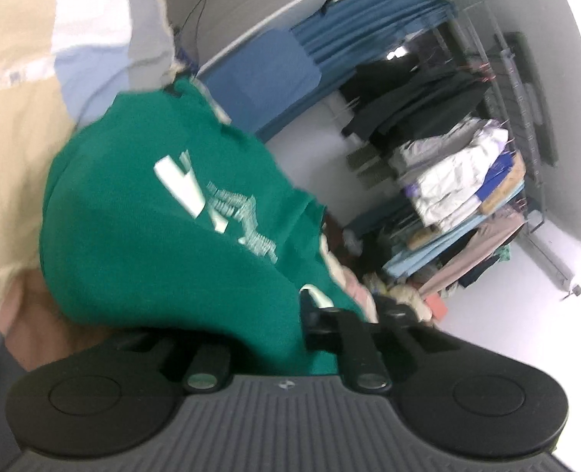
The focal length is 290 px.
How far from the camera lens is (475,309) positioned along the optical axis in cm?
194.7

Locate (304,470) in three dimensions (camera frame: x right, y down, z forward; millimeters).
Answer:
(2, 39, 36)

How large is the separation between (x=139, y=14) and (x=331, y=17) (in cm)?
175.7

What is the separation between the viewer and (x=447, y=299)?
7.076 feet

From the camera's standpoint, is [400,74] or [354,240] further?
[354,240]

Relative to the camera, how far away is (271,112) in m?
1.206

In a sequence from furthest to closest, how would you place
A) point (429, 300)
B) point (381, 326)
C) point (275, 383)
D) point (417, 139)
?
point (429, 300)
point (417, 139)
point (381, 326)
point (275, 383)

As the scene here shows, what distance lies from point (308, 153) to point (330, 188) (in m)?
0.374

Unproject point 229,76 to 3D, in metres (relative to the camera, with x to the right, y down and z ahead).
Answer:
(-0.264, -0.695, 1.093)

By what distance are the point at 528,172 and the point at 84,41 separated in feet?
8.188

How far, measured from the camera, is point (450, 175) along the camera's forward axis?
1.264 metres

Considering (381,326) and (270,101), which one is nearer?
(381,326)

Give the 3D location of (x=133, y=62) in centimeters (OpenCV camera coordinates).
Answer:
(-24.5, -27.0, 33.8)

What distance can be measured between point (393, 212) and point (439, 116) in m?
1.201

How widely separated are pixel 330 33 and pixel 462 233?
161.3 cm

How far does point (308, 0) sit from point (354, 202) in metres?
1.756

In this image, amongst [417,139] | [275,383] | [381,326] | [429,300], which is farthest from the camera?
[429,300]

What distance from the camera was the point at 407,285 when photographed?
208.8 cm

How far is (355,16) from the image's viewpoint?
61.02 inches

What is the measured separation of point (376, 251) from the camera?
2.074m

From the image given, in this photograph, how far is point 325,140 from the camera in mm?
2168

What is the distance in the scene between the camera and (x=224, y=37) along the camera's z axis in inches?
39.12

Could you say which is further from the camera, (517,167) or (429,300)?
(429,300)
